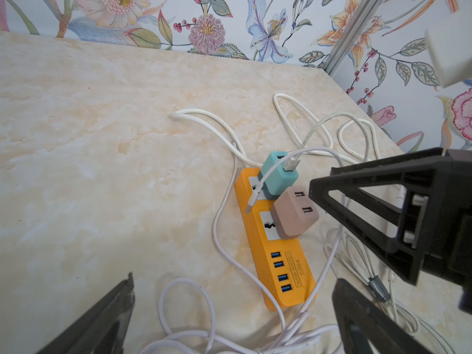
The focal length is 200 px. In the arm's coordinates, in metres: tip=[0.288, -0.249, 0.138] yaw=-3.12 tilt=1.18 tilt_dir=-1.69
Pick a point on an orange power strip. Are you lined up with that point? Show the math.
Orange power strip: pixel (284, 273)
Where the gripper would land if lowered vertically: (192, 322)
Gap right in the image ~ 0.082 m
Gap up in the image ~ 0.036 m
Image right, in the arm's axes = (cos(yaw), sin(yaw)) = (cos(-3.12), sin(-3.12)) = (-1.000, -0.022)
Image up, in the arm's axes = (-sin(yaw), cos(yaw)) = (0.022, -1.000)
Move = gap right * image right + gap up * image up = 0.082 * (-1.000, -0.022) + 0.036 * (0.022, -1.000) = (-0.081, -0.038) m
Target = tip + move = (0.288, -0.249) + (-0.081, -0.038) = (0.207, -0.287) m
Distance to move = sqrt((-0.081)**2 + (-0.038)**2) = 0.089 m
Lined up (within 0.02 m)? 0.089 >= 0.02, so no
